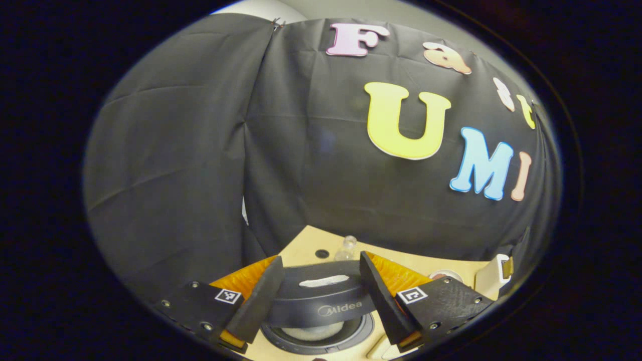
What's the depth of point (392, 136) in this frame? about 53.1 cm
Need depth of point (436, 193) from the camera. about 55.6 cm
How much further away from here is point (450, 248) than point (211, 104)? about 12.7 cm
